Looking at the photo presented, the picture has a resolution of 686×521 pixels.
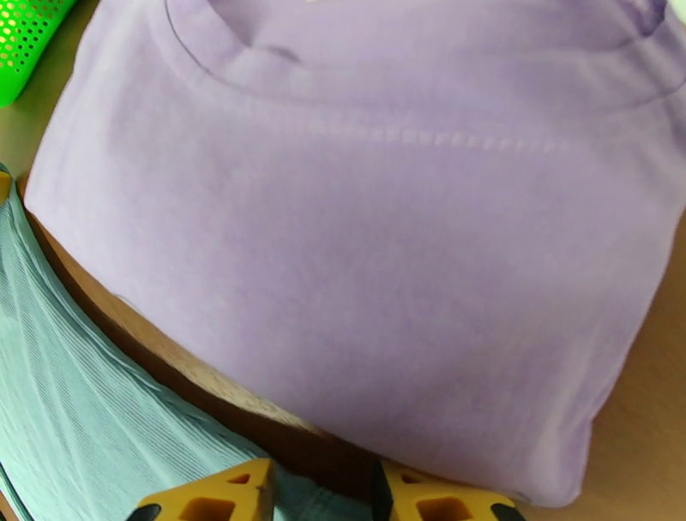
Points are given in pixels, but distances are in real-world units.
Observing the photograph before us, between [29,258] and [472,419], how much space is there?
21.2 cm

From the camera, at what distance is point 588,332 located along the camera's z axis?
65mm

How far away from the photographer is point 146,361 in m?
0.12

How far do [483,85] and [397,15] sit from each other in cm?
3.0

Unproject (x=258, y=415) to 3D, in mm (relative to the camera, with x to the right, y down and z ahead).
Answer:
(-24, 42, 109)

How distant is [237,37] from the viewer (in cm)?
8.2

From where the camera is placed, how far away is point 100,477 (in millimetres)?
134

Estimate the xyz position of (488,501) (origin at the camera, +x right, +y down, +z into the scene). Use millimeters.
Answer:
(34, 48, 62)

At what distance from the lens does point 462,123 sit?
2.71 inches

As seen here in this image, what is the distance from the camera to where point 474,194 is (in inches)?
2.75

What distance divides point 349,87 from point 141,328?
0.11 meters

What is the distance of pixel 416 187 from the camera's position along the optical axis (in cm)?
7.3

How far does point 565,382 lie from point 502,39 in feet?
0.27

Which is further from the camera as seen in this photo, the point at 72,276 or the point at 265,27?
the point at 72,276

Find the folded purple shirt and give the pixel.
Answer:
(360,257)

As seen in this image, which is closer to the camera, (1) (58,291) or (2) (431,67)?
(2) (431,67)

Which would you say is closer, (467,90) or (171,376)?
(467,90)

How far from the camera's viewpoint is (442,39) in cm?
6.8
